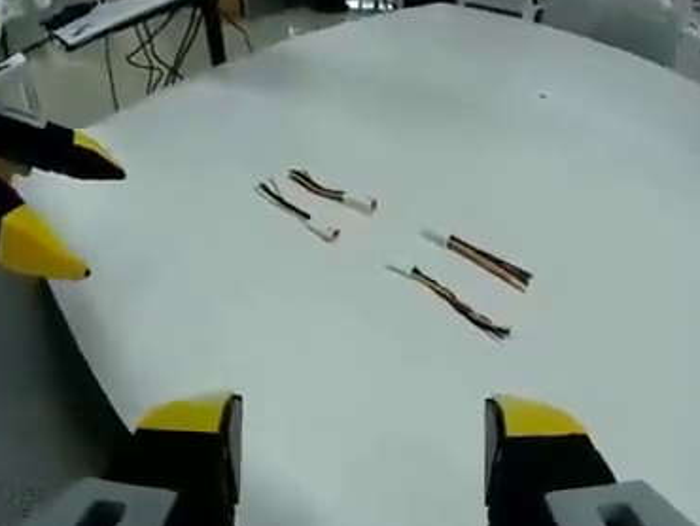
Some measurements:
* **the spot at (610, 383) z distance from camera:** 0.199 metres.
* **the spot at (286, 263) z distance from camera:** 0.282 metres.
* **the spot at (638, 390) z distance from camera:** 0.192 metres.
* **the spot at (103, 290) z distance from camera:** 0.264 metres.
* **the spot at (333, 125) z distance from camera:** 0.428 metres.
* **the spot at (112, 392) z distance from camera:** 0.206 metres.
